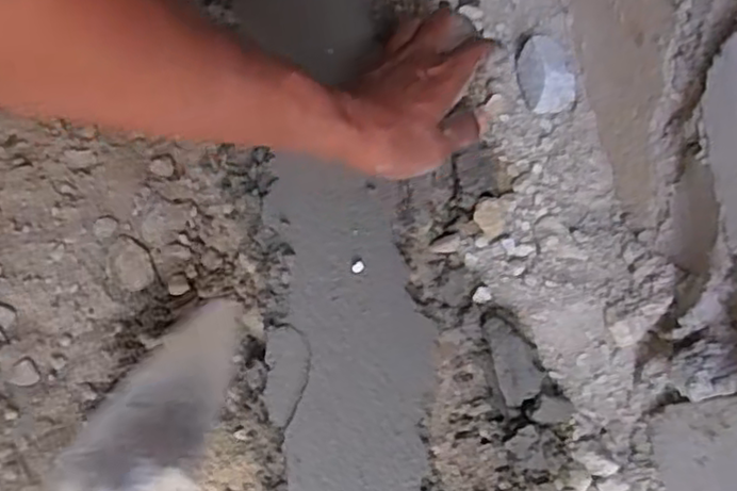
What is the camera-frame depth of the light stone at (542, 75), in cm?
51.8
